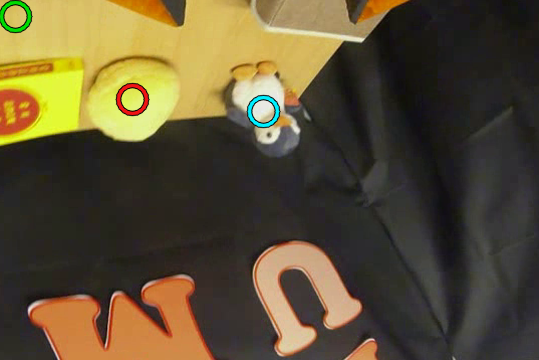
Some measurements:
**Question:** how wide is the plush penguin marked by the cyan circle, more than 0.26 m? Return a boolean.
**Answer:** false

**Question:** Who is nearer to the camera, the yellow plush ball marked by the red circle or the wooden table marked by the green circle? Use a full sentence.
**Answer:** Between the yellow plush ball marked by the red circle and the wooden table marked by the green circle, the one closer to the camera is the wooden table.

